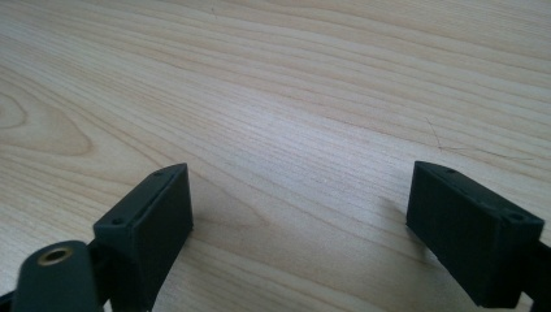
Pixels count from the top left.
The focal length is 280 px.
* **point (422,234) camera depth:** 9.2 centimeters
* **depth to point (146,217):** 6.2 centimeters
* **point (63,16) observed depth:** 16.3 centimeters
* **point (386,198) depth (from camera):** 10.9 centimeters
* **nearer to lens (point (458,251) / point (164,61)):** point (458,251)
